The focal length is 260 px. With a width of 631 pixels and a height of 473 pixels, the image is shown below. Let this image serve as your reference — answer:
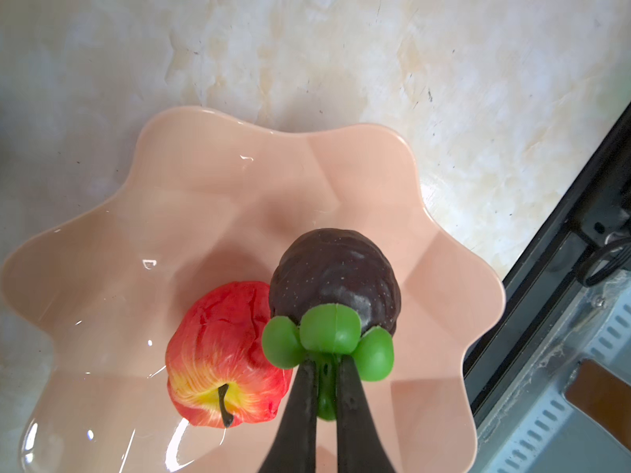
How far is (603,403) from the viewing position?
20.2cm

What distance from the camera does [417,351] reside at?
0.177 metres

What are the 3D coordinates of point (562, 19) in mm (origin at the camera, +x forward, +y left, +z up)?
(175, -175, 144)

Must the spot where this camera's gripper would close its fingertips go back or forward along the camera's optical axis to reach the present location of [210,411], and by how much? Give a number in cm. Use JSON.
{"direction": "forward", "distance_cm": 4.2}

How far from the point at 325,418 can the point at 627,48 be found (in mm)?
306

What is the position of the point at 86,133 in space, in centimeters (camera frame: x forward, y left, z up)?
(17.4, 14.8, 6.3)

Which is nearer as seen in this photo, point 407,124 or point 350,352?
point 350,352

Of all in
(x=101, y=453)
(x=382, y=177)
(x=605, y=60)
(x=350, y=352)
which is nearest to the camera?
(x=350, y=352)

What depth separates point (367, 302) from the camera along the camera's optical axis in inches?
3.85

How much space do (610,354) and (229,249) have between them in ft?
1.074

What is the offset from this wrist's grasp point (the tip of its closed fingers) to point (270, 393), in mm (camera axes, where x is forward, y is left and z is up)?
(44, 25, -28)

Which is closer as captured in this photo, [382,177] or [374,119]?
[382,177]

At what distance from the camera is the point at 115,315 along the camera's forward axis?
0.160 meters

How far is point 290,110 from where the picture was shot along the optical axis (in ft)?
0.582

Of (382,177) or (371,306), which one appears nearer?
(371,306)

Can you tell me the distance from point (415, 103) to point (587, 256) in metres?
0.185

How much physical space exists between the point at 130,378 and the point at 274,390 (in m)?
0.101

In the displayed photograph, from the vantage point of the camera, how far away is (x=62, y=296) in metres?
0.138

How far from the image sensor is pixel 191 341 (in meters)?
0.133

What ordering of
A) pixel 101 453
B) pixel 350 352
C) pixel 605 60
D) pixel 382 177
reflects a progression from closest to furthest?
1. pixel 350 352
2. pixel 382 177
3. pixel 101 453
4. pixel 605 60

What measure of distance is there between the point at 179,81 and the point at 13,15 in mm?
98

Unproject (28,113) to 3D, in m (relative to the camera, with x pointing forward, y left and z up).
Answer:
(0.170, 0.181, 0.073)

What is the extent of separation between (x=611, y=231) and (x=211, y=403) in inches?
11.72

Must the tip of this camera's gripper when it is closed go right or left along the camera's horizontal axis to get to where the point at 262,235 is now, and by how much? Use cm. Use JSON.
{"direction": "left", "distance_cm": 3.7}

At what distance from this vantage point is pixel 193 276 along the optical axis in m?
0.180

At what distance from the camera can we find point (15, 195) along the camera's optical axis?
0.179 meters

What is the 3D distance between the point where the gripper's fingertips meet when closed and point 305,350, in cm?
1.1
